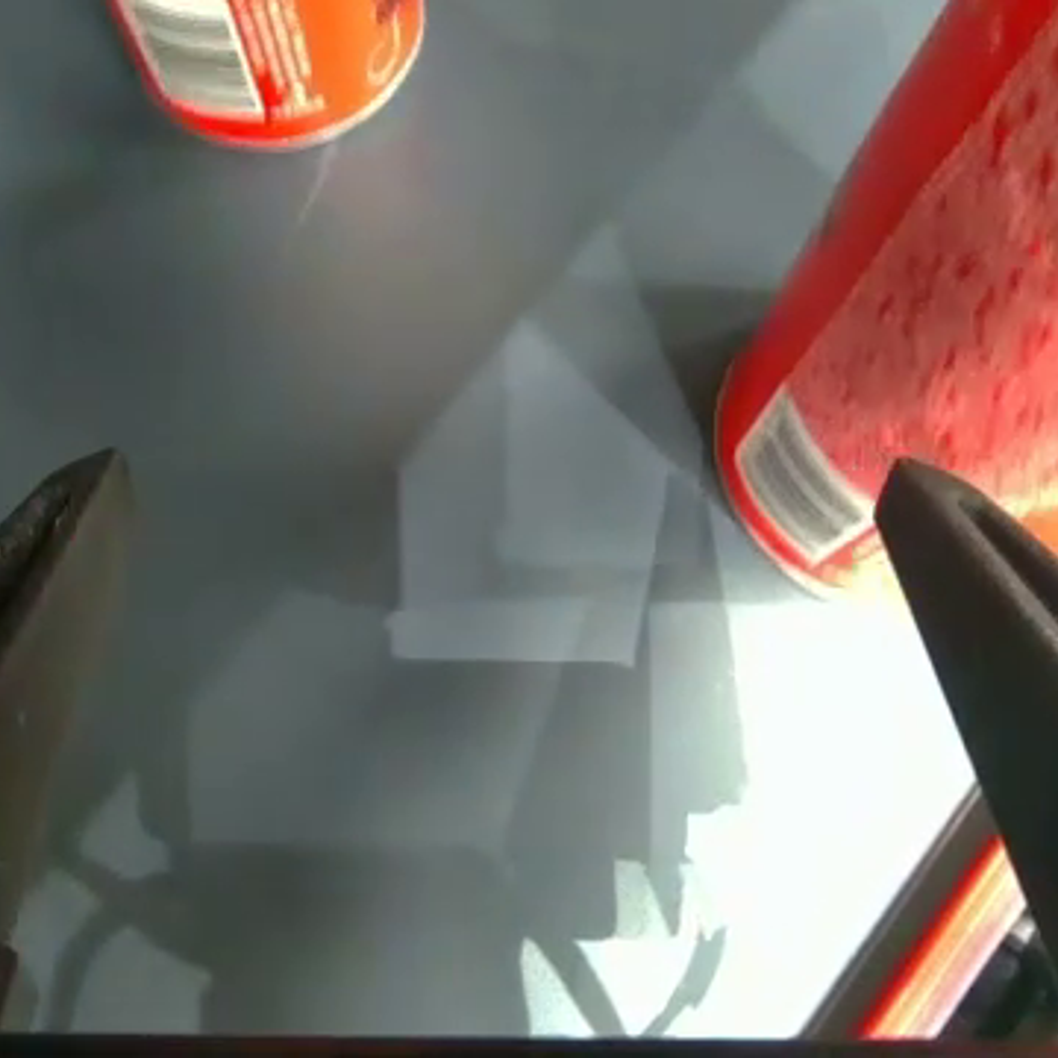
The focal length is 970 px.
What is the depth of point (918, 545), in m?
0.11
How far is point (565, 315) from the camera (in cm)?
19.9
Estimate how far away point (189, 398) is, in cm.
20.0
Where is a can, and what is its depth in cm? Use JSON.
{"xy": [268, 72], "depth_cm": 18.7}
